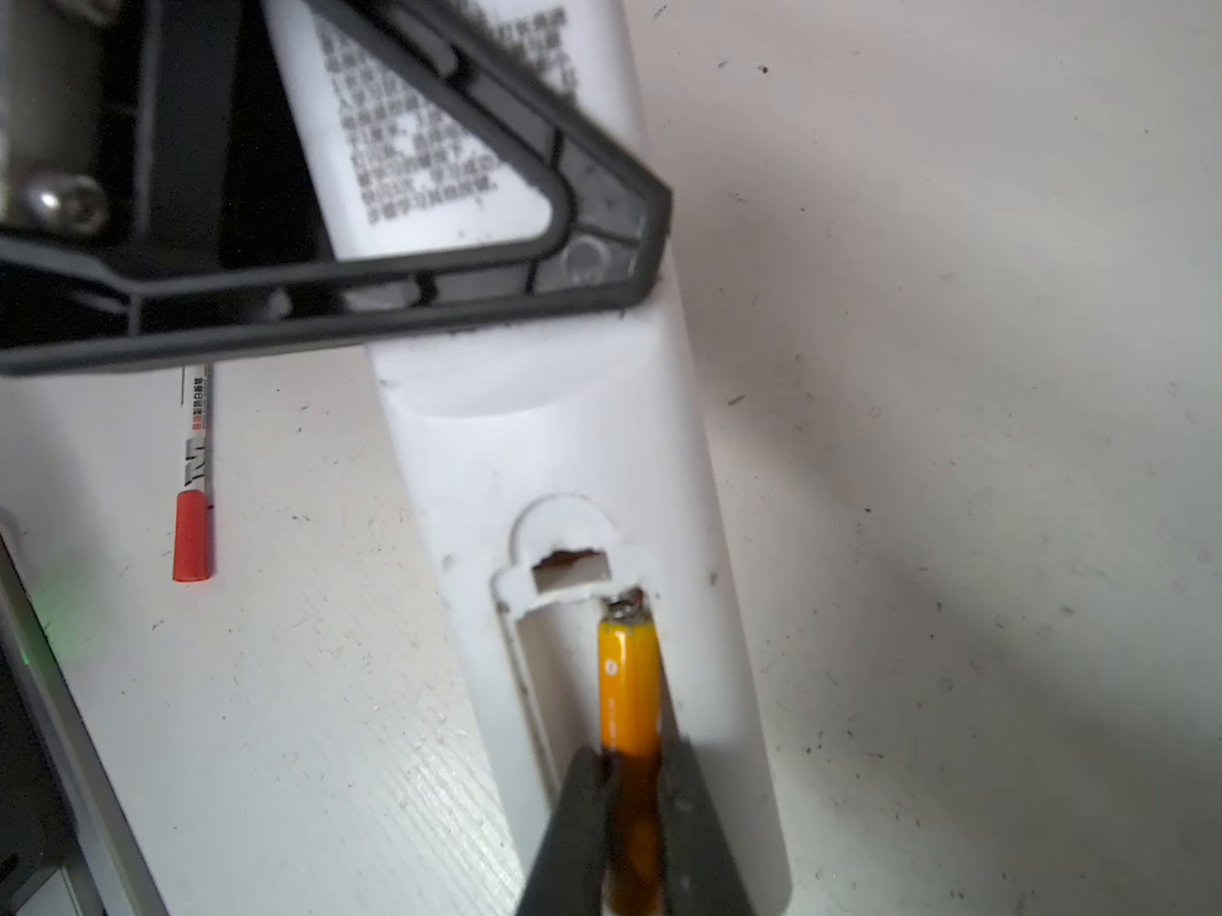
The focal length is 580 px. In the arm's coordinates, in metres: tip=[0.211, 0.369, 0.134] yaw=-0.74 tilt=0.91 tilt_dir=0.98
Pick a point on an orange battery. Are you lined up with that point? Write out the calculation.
Orange battery: pixel (628, 677)
Spot straight below the gripper: (627, 772)
Offset right in the picture ≈ 0.003 m
Offset up in the picture ≈ 0.013 m
Picture right, in the arm's axes = (cos(yaw), sin(yaw)) = (cos(-0.74), sin(-0.74)) = (0.738, -0.674)
Picture up, in the arm's axes = (-sin(yaw), cos(yaw)) = (0.674, 0.738)
Move = offset right × picture right + offset up × picture up = 0.003 × (0.738, -0.674) + 0.013 × (0.674, 0.738) = (0.011, 0.008) m
New position = tip + move = (0.211, 0.369) + (0.011, 0.008) = (0.222, 0.377) m
Length of the move = √(0.011² + 0.008²) = 0.014 m
Lined up (within 0.02 m)? 0.014 < 0.02, so yes
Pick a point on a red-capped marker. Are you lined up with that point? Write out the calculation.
Red-capped marker: pixel (192, 526)
Spot straight below the gripper: (627, 772)
Offset right in the picture ≈ -0.226 m
Offset up in the picture ≈ 0.087 m
Picture right, in the arm's axes = (cos(yaw), sin(yaw)) = (cos(-0.74), sin(-0.74)) = (0.738, -0.674)
Picture up, in the arm's axes = (-sin(yaw), cos(yaw)) = (0.674, 0.738)
Move = offset right × picture right + offset up × picture up = -0.226 × (0.738, -0.674) + 0.087 × (0.674, 0.738) = (-0.108, 0.217) m
New position = tip + move = (0.211, 0.369) + (-0.108, 0.217) = (0.103, 0.586) m
Length of the move = √((-0.108)² + 0.217²) = 0.242 m
Lined up (within 0.02 m)? 0.242 ≥ 0.02, so no
